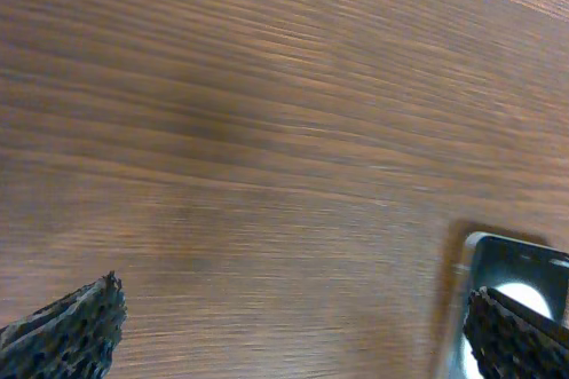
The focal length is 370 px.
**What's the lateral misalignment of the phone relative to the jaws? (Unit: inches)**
Right 3.9 inches.

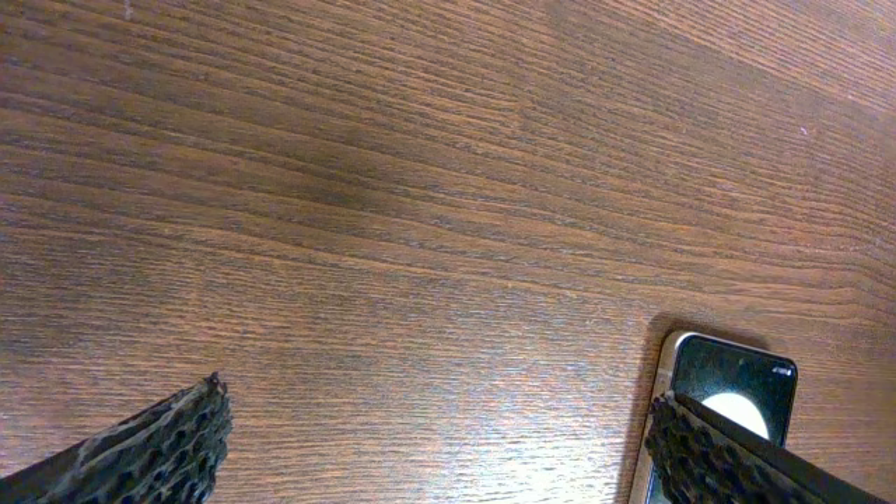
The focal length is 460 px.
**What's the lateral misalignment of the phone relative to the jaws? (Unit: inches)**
Right 4.6 inches.

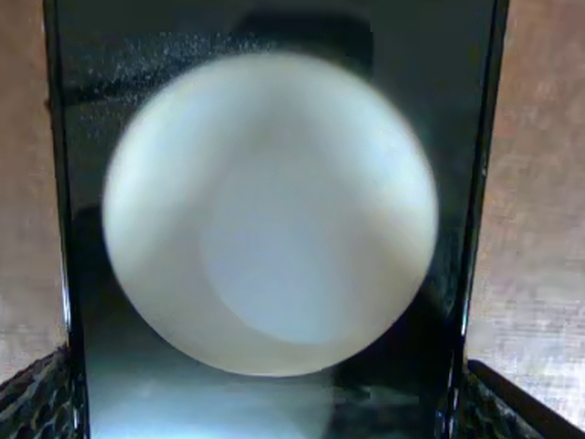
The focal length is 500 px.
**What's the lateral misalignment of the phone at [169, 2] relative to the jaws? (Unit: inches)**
Left 0.6 inches.

